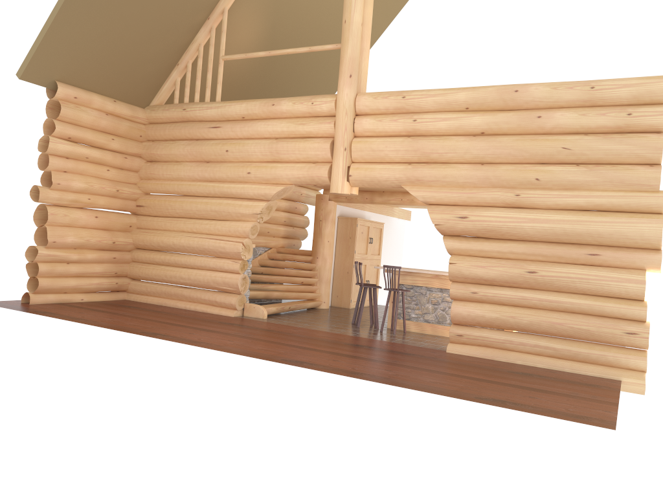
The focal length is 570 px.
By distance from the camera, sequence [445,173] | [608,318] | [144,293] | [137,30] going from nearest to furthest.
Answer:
[608,318] → [445,173] → [137,30] → [144,293]

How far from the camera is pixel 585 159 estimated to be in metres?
8.82

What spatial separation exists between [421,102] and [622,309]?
468 cm

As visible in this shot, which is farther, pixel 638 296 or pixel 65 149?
pixel 65 149

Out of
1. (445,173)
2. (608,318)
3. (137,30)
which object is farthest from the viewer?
(137,30)

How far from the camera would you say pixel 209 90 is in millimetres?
12543

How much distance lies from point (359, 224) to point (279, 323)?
4.77 m

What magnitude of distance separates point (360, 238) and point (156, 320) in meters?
6.59

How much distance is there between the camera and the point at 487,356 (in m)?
9.24

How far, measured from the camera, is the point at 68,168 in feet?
37.9

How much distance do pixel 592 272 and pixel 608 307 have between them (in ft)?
1.83

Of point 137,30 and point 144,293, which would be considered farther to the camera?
point 144,293

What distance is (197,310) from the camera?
12106 mm

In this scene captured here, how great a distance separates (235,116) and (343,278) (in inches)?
210

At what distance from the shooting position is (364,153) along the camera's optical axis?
1053cm

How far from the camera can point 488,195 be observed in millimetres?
9442

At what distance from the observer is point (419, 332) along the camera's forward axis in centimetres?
1160

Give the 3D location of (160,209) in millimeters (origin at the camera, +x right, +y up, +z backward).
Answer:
(-3831, 865, -12892)

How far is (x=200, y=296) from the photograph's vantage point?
12185 mm

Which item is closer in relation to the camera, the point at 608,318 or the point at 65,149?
the point at 608,318

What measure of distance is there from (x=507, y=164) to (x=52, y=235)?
868 cm

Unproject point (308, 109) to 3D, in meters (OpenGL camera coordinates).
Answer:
(-0.45, 2.70, -11.15)

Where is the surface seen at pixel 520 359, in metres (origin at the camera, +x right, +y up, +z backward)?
(2.97, -1.74, -9.01)
